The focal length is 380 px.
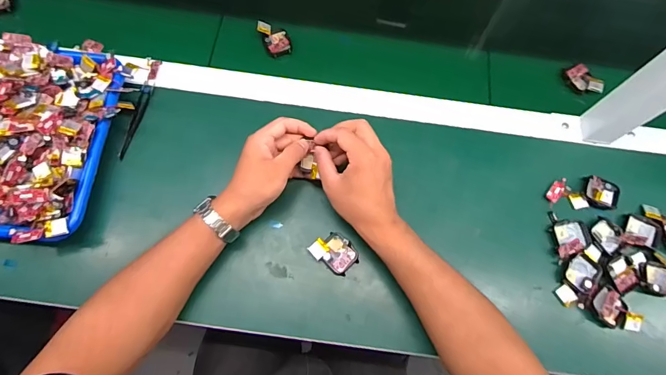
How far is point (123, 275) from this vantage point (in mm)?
387

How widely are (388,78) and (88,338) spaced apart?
0.51 meters

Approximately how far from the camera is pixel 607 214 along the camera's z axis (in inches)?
18.79

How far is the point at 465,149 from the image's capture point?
1.664ft

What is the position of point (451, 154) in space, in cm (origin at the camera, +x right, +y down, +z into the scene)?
(15.7, -4.4, 50.4)

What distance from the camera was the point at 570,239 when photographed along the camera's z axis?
46.5 cm

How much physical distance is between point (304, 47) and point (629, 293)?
53.2 cm

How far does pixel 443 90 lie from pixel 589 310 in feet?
1.15

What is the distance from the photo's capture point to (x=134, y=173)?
484mm

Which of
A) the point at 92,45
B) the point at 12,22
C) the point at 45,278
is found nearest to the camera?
the point at 45,278

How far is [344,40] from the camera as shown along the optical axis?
57.5 cm

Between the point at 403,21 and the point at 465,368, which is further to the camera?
the point at 403,21

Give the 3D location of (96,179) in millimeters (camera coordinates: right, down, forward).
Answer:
(-294, -9, 474)

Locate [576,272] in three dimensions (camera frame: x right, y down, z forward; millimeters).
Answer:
(292, 101, 456)

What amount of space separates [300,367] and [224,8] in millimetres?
1076

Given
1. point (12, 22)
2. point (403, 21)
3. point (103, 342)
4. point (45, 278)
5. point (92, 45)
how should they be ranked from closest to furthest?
point (103, 342), point (45, 278), point (92, 45), point (12, 22), point (403, 21)

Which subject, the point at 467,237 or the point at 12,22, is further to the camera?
the point at 12,22

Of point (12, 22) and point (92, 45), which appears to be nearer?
point (92, 45)

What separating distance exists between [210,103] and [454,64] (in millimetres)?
358

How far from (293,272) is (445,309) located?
0.18 metres

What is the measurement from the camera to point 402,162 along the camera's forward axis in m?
0.51

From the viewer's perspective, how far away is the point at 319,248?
44.8cm

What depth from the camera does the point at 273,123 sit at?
0.44m
